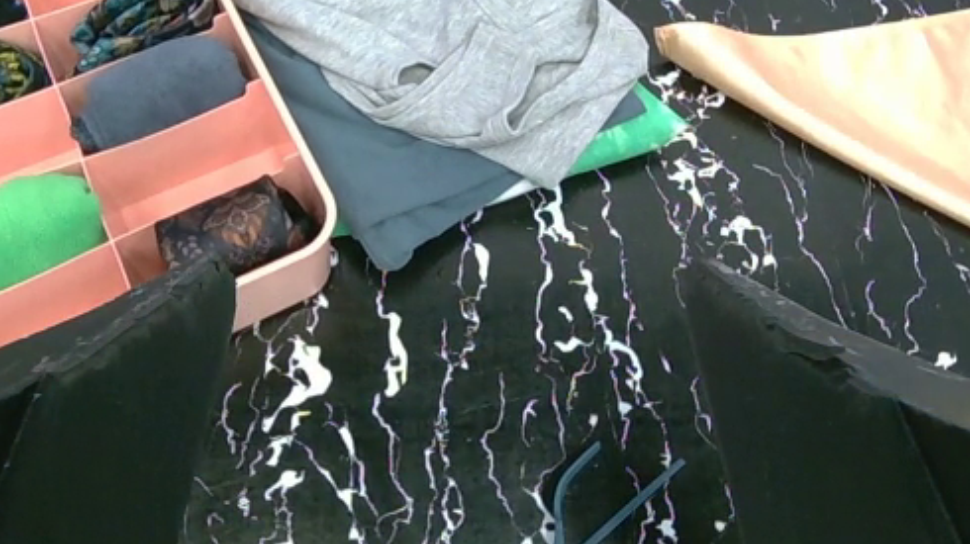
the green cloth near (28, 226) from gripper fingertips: 35 cm.
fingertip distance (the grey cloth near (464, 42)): 39 cm.
